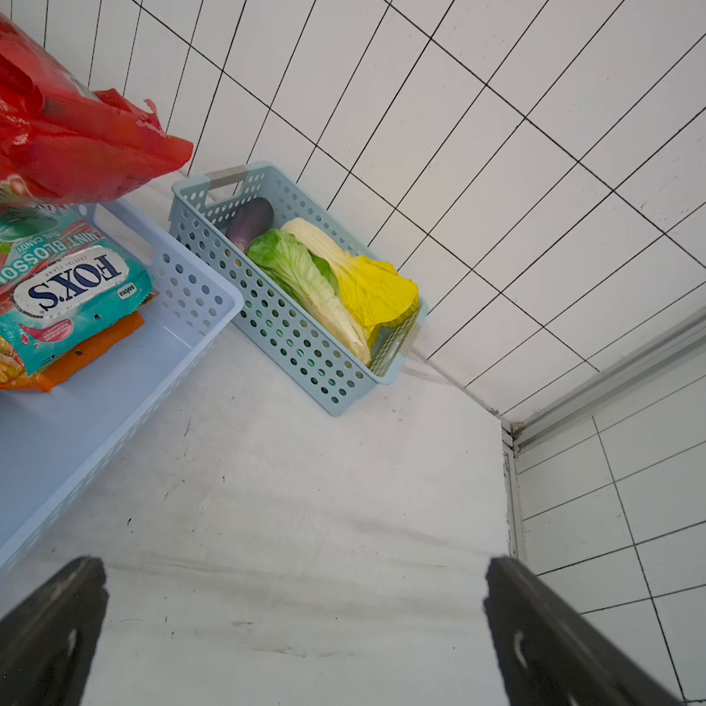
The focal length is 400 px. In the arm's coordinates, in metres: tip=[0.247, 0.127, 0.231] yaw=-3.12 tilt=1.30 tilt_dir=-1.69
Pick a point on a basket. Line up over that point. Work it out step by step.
Basket: pixel (273, 319)
Spot straight below the gripper: (121, 700)
Offset right in the image ≈ 0.053 m
Offset up in the image ≈ 0.291 m
Image right, in the arm's axes = (cos(yaw), sin(yaw)) = (cos(-3.12), sin(-3.12)) = (-1.000, -0.022)
Image up, in the arm's axes = (-sin(yaw), cos(yaw)) = (0.022, -1.000)
Move = offset right * image right + offset up * image up = 0.053 * (-1.000, -0.022) + 0.291 * (0.022, -1.000) = (-0.047, -0.292) m
Target = tip + move = (0.247, 0.127) + (-0.047, -0.292) = (0.200, -0.165) m
Distance to move = sqrt((-0.047)^2 + (-0.292)^2) = 0.296 m
Already lined up (within 0.02 m)? 0.296 >= 0.02, so no
